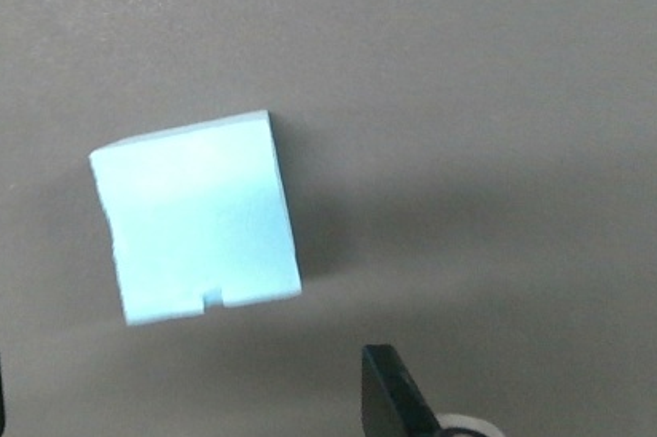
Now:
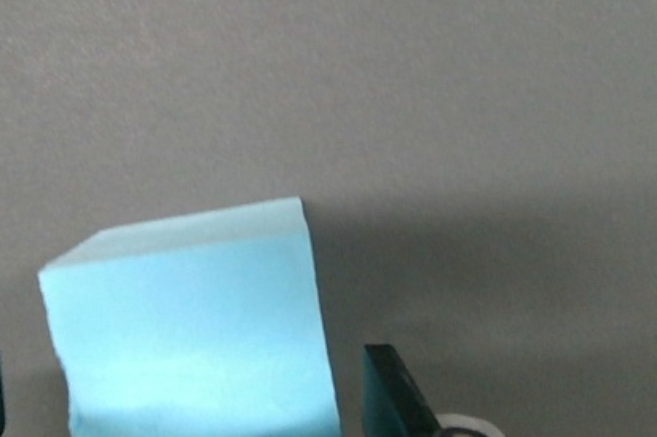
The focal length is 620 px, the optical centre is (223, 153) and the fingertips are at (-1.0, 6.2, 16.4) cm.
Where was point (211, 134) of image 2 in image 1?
[200, 66]
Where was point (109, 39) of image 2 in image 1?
out of view
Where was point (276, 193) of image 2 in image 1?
[250, 108]
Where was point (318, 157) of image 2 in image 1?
[280, 80]
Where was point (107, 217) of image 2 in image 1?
[126, 130]
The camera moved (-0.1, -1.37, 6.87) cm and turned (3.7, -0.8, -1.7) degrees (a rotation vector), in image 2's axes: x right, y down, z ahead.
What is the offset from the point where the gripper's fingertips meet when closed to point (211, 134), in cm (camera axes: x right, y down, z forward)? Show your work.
Match in image 1: (200, 66)
Lens distortion: small
Without the rotation = (200, 66) rotated by (-3.7, 0.8, 1.7) degrees = (211, 106)
Disparity in y = 106 - 134 = -28 px
Pixels from centre = 106 - 153 = -47 px
Depth = (focal length * move down - pixels from centre * move ahead) / disparity = (620 * (-1.37) - (-47) * 6.87) / (-28) = (-849.4 - (-322.89)) / (-28) = -526.51 / (-28) = 18.8 cm
Right of the camera = (x - centre x) * depth / focal length = (211 - 223) * 18.8 / 620 = -0.4 cm
Down from the camera = (y - centre y) * depth / focal length = (134 - 153) * 18.8 / 620 = -0.6 cm
Offset = (right, down, depth) - fingertips = (-0.4, -0.6, 18.8) - (-1.0, 6.2, 16.4) = (0.6, -6.8, 2.4) cm
Would the fingertips close on that exact spot? no
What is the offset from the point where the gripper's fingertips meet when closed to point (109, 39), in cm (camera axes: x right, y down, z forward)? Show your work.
Match in image 1: out of view, so can't triangulate
Depth by eye ~ 19.1 cm
Right of the camera = (x - centre x) * depth / focal length = (109 - 223) * 19.1 / 620 = -3.5 cm
Down from the camera = (y - centre y) * depth / focal length = (39 - 153) * 19.1 / 620 = -3.5 cm
Offset = (right, down, depth) - fingertips = (-3.5, -3.5, 19.1) - (-1.0, 6.2, 16.4) = (-2.5, -9.7, 2.7) cm
Would the fingertips close on that exact spot? no
